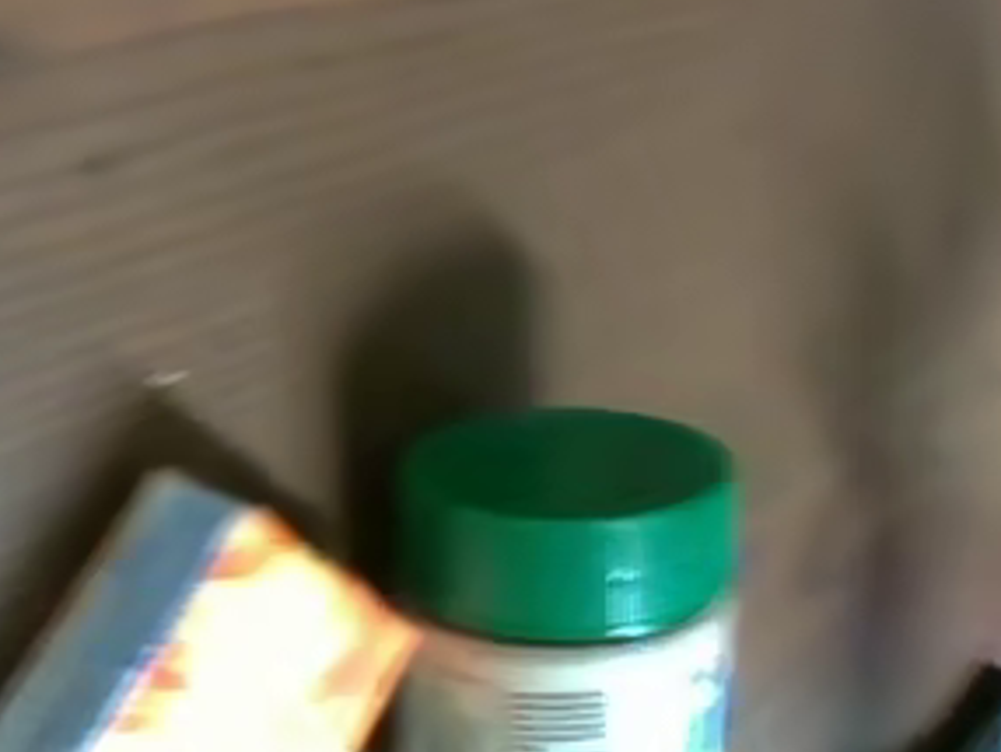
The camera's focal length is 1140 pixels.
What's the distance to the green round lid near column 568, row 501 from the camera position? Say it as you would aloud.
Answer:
Twenty centimetres
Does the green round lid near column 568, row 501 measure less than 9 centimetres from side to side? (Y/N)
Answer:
Y
